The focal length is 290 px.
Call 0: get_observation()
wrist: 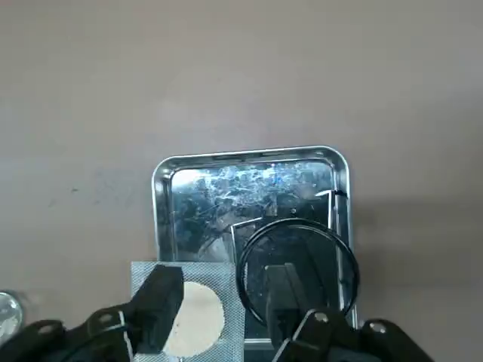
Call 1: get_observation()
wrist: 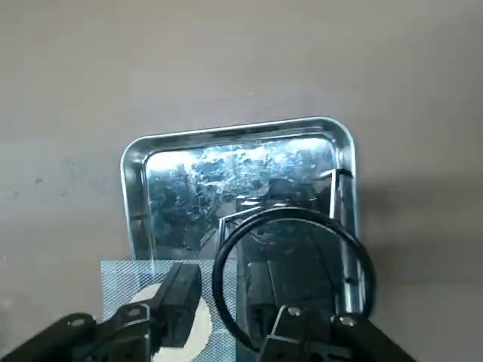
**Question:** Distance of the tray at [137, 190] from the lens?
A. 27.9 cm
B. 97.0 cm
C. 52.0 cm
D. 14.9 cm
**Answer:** A

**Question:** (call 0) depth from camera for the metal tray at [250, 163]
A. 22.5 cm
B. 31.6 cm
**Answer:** B

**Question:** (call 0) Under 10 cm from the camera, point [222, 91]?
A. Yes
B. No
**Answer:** B

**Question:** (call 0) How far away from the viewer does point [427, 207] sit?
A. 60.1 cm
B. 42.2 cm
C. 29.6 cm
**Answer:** C

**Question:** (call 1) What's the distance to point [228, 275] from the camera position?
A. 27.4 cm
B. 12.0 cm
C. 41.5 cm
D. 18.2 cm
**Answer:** A

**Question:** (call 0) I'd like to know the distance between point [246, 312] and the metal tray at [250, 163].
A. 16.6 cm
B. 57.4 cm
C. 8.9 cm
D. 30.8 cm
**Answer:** A

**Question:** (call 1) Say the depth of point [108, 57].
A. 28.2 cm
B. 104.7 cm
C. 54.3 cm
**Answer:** A

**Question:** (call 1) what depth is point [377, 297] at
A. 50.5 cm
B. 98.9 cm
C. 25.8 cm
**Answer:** C

